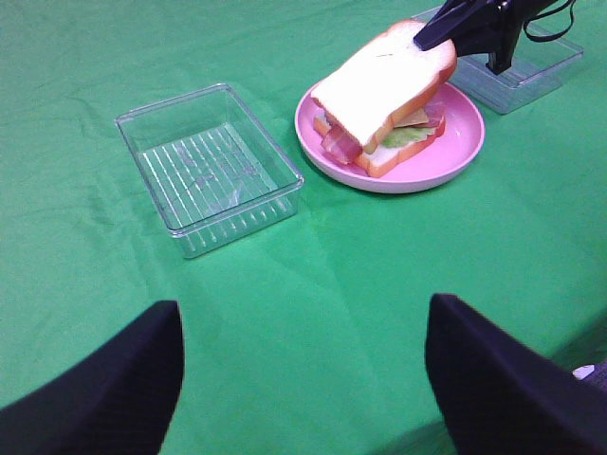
From the lens, the plate is about 51.8 cm away.
Side to side, the width of the sandwich is about 16.3 cm.
Measured from the camera, the sandwich is 46.0 cm away.
The bread located at (391,78) appears at a camera distance of 46.9 cm.
